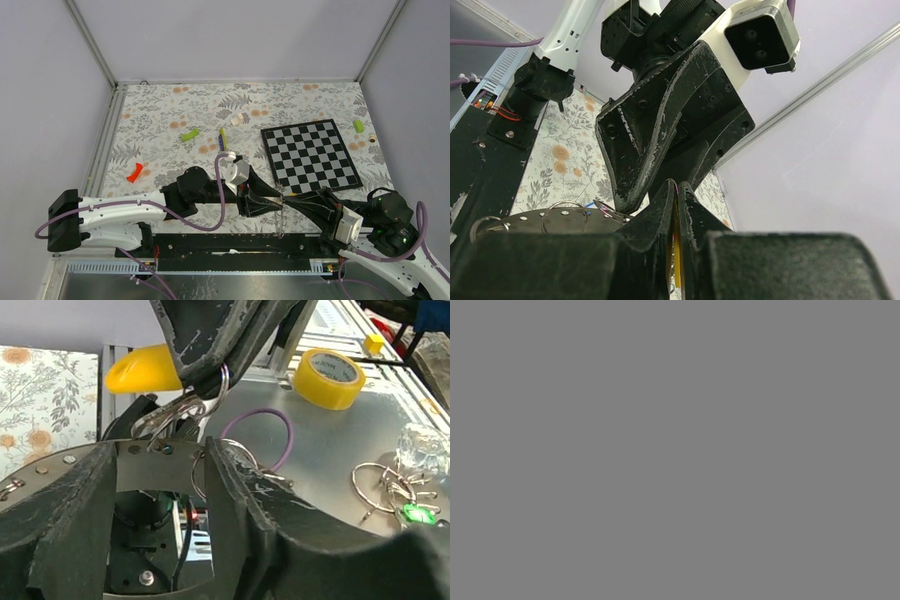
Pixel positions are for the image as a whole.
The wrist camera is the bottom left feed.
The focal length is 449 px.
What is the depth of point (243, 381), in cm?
72.8
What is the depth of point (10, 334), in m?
0.704
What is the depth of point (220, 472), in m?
0.110
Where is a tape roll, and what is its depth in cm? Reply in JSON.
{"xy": [328, 363], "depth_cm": 74.1}
